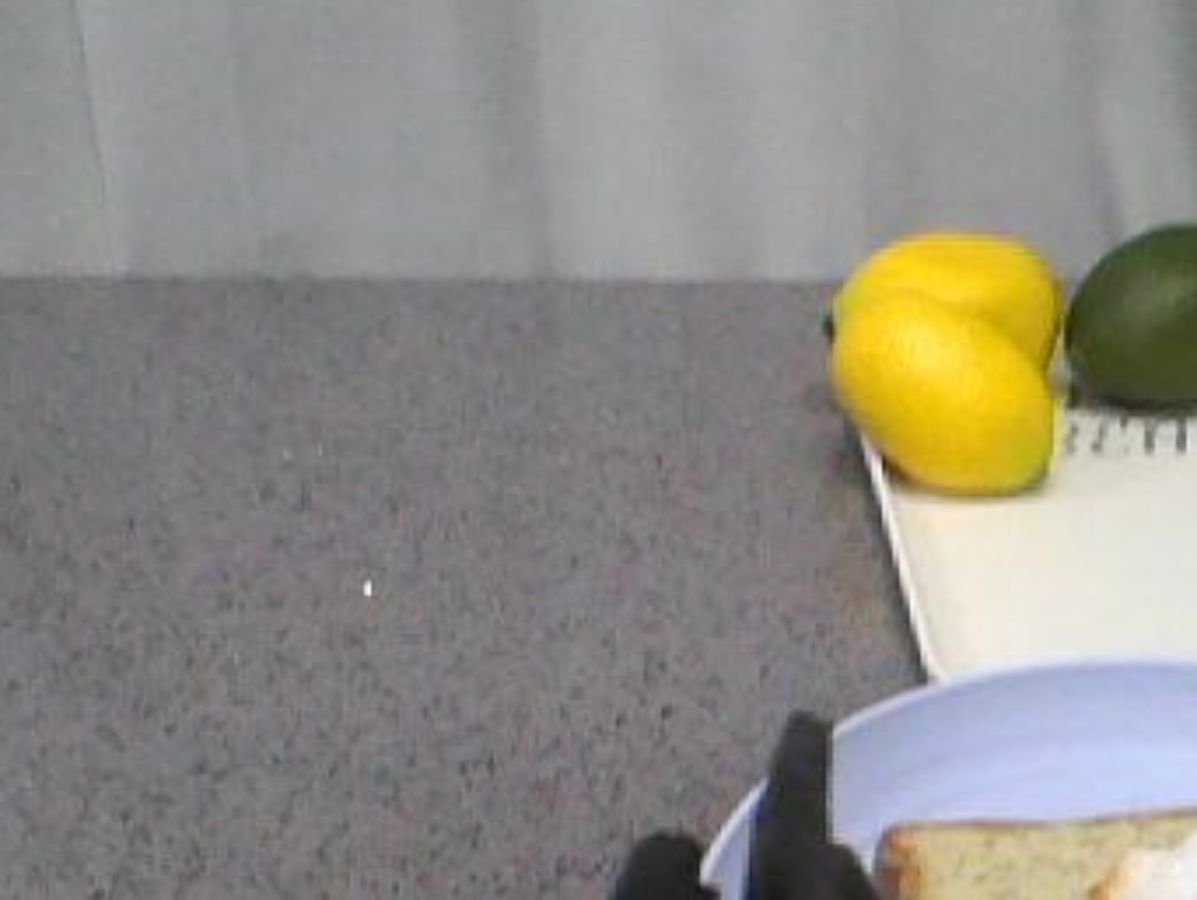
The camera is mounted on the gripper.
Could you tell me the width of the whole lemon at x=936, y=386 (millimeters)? 53 millimeters
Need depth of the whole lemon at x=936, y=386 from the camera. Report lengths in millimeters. 544 millimeters
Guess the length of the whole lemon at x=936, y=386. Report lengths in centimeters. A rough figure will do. 8 centimeters
